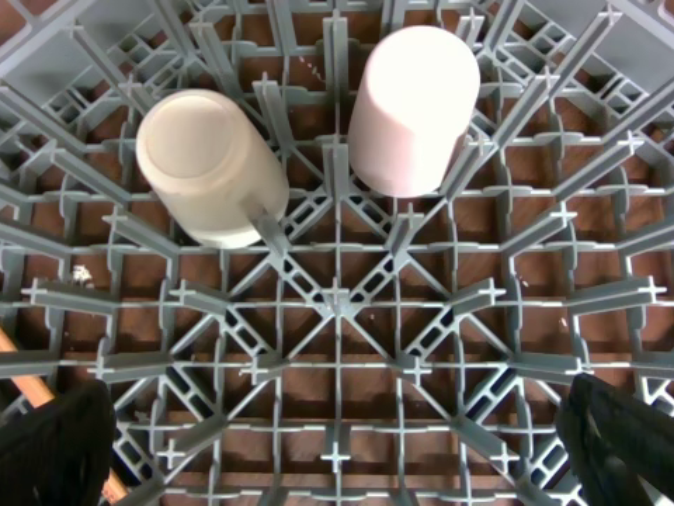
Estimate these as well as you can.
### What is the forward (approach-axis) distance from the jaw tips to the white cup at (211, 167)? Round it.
Roughly 6 inches

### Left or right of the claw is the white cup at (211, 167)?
Left

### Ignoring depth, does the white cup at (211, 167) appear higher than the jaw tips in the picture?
Yes

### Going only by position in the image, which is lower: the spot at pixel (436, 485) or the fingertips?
The spot at pixel (436, 485)

